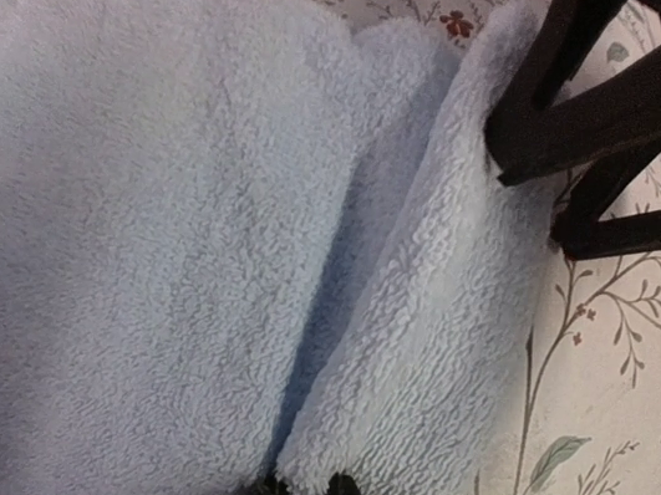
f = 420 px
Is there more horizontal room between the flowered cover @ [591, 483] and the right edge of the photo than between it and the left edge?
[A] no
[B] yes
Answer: A
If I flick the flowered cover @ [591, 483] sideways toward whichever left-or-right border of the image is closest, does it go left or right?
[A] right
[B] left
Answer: A
